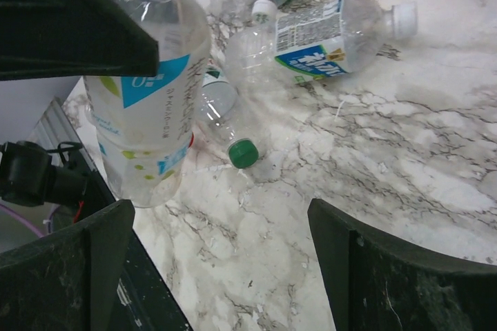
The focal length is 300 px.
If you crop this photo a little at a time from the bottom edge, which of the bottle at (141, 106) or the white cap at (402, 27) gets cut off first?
The bottle

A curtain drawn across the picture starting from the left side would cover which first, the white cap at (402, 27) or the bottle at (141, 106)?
The bottle

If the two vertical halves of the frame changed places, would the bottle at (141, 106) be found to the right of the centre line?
Yes

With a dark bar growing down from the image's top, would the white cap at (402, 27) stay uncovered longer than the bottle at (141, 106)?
No

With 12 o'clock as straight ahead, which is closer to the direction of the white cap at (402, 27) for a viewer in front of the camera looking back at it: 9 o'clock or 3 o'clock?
9 o'clock

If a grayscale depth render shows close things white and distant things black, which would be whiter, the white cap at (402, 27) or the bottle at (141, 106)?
The bottle

